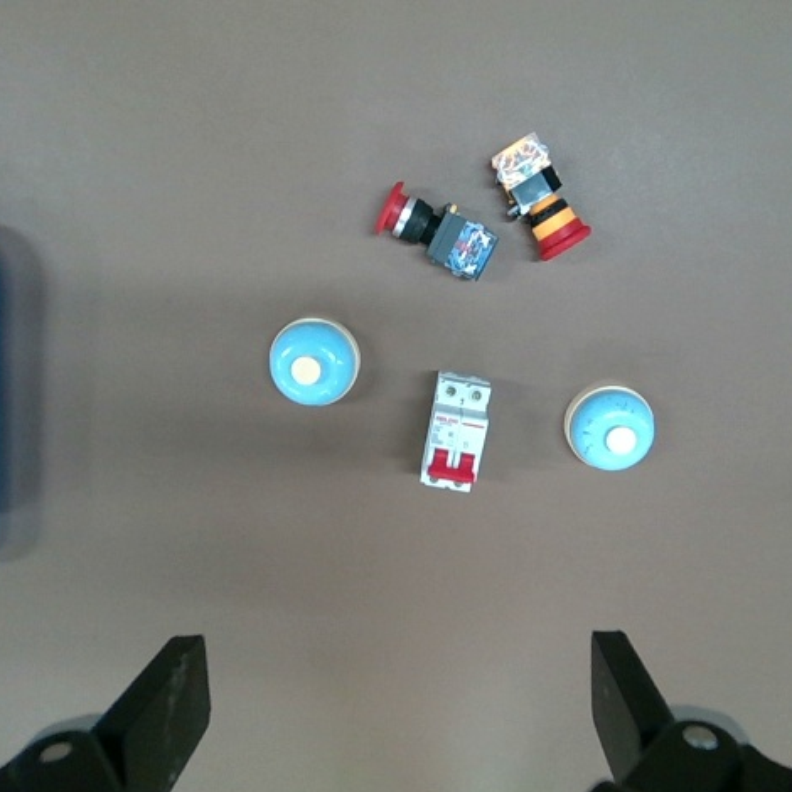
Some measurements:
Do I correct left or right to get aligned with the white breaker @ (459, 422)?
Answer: right
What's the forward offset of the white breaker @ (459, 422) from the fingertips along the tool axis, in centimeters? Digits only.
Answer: 26.7
